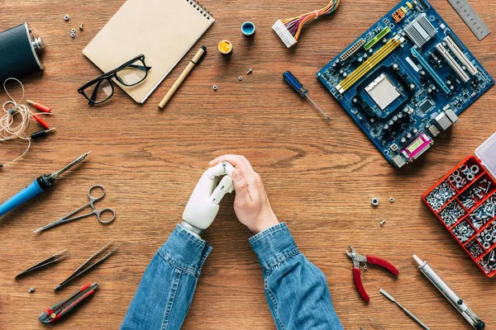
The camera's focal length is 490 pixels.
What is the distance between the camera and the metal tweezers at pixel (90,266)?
approximately 91.7 centimeters
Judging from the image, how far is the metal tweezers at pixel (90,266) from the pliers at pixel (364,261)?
approximately 52.0 centimeters
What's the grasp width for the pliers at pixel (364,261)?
approximately 8.3 centimeters
